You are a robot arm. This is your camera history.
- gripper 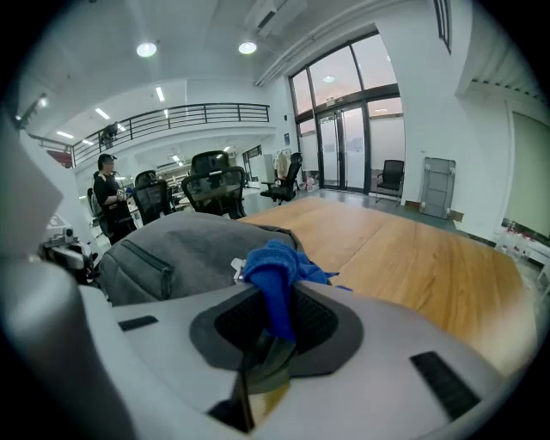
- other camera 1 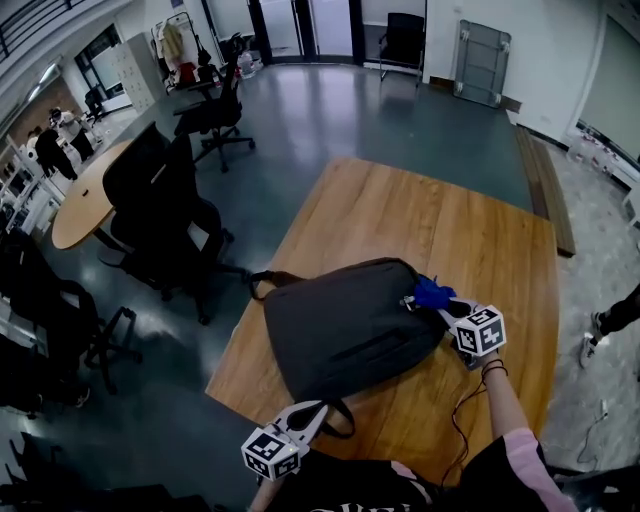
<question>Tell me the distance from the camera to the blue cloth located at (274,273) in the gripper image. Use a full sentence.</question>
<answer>Relative to the camera, the blue cloth located at (274,273) in the gripper image sits at a depth of 0.3 feet.</answer>
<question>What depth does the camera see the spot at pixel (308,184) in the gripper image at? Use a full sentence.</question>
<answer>The spot at pixel (308,184) in the gripper image sits 14.2 feet from the camera.</answer>
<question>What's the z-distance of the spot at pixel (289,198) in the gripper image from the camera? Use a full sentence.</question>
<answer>The spot at pixel (289,198) in the gripper image sits 7.4 feet from the camera.</answer>
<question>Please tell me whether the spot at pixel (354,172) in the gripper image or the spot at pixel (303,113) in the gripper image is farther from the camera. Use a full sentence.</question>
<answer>Comparing the spot at pixel (354,172) in the gripper image with the spot at pixel (303,113) in the gripper image, the object at greater depth is the spot at pixel (303,113) in the gripper image.</answer>
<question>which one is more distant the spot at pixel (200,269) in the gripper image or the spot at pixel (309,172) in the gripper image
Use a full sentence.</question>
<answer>Given the spot at pixel (200,269) in the gripper image and the spot at pixel (309,172) in the gripper image, the farther one from the lens is the spot at pixel (309,172) in the gripper image.</answer>
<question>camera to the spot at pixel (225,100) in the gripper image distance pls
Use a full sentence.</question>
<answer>The z-distance from the camera to the spot at pixel (225,100) in the gripper image is 12.5 feet.</answer>
